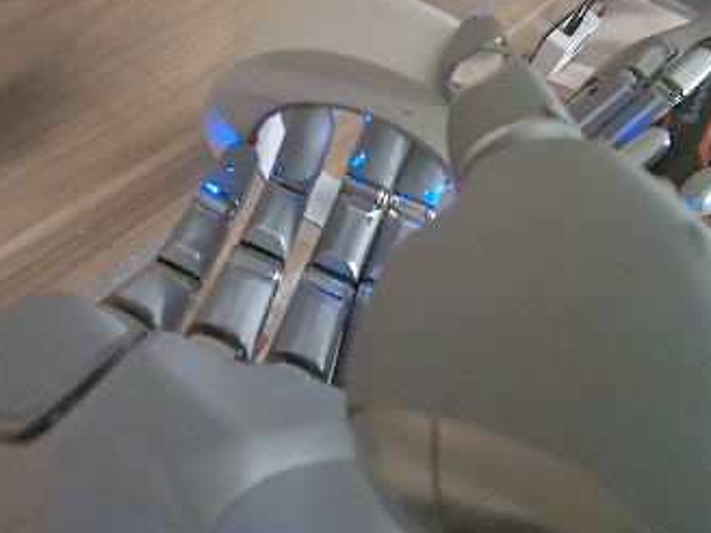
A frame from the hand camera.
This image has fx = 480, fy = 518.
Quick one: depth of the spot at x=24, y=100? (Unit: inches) 7.5 inches.
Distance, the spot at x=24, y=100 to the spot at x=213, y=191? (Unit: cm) 11.7 centimeters.
